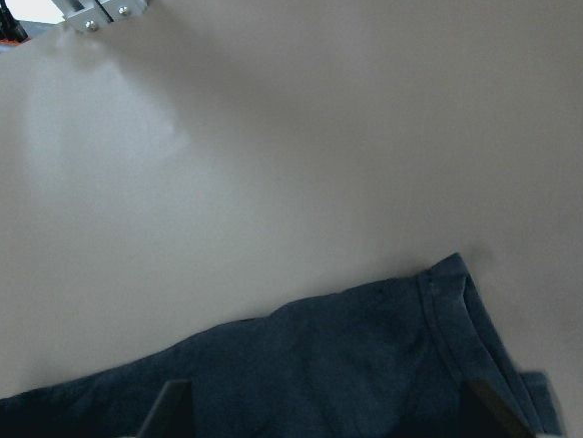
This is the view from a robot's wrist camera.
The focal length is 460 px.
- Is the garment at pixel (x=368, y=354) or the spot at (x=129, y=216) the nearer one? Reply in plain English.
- The closer one is the garment at pixel (x=368, y=354).
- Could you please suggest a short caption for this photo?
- Dark blue fabric on a pale surface
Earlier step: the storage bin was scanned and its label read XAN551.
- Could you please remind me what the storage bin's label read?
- The storage bin's label read XAN551.
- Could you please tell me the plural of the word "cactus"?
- Cacti or cactuses
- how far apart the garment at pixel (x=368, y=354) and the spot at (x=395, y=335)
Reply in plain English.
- The distance is about 1.9 centimeters.
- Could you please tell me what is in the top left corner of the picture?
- A metal bracket-like part with bolts
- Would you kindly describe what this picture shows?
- A piece of dark blue fabric lies on a plain, pale surface, with a bit of metal hardware visible at the top left edge.
